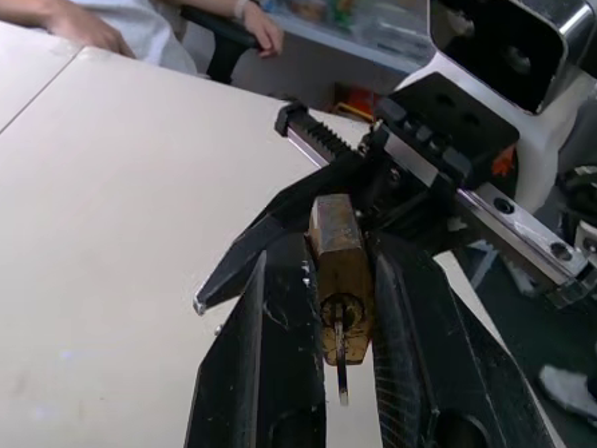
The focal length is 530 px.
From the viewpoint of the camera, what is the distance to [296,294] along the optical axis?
0.075 meters

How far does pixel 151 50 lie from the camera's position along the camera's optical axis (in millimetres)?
867

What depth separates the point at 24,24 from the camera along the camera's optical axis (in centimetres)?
66.4

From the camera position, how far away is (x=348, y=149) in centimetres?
17.5

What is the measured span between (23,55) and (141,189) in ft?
0.816

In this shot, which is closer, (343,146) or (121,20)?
(343,146)

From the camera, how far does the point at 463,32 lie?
140mm

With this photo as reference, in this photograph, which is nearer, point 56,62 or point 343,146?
point 343,146

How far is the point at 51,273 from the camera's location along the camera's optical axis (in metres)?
0.296

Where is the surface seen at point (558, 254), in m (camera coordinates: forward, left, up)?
(0.137, -0.067, -0.008)

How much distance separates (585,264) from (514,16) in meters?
0.064

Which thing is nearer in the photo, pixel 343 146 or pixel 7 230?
pixel 343 146

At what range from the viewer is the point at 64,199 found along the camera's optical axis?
355 mm

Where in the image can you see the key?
[342, 379]

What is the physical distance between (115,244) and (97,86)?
257 mm

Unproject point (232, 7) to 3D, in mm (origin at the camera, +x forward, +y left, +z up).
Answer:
(1041, 133, 435)

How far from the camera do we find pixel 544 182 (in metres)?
0.179
